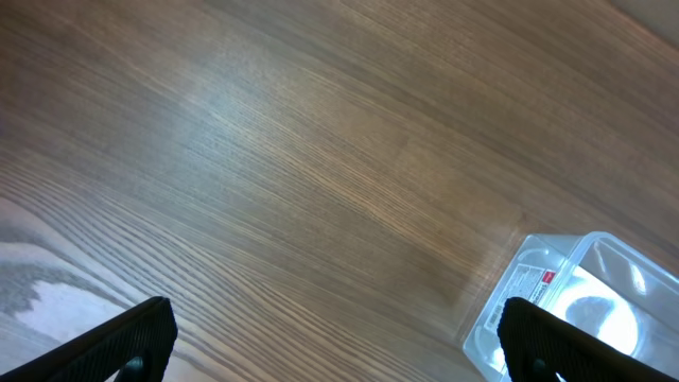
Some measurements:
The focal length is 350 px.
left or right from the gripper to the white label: Right
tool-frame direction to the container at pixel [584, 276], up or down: Down
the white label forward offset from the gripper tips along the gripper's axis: 20.3cm
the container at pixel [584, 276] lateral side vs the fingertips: Right
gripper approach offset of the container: 25.6cm
